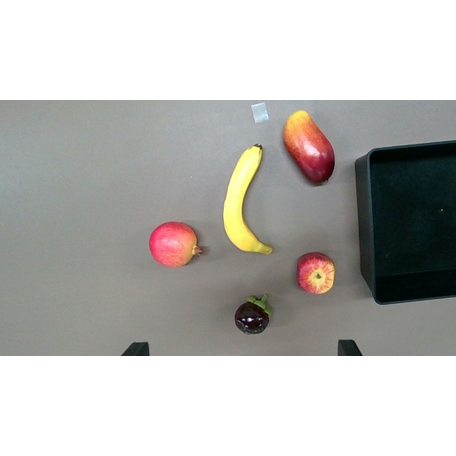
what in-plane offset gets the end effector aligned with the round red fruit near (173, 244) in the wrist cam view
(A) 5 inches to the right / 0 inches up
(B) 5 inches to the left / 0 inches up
B

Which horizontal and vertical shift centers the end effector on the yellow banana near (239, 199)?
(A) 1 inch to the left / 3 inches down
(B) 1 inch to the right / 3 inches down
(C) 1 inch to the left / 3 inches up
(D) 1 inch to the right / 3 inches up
C

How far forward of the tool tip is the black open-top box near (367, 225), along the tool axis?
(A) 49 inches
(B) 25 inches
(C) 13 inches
C

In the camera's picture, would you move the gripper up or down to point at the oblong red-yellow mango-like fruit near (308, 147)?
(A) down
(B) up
B

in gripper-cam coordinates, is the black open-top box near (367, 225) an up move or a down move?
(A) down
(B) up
B

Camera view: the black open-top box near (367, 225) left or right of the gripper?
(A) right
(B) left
A

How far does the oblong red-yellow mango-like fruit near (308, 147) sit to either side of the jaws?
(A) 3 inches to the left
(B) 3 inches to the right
B

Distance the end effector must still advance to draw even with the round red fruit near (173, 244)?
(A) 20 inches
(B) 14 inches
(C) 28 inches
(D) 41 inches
B

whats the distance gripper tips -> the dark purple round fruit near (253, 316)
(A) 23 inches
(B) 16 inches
B

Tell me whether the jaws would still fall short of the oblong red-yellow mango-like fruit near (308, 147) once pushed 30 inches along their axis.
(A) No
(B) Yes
A

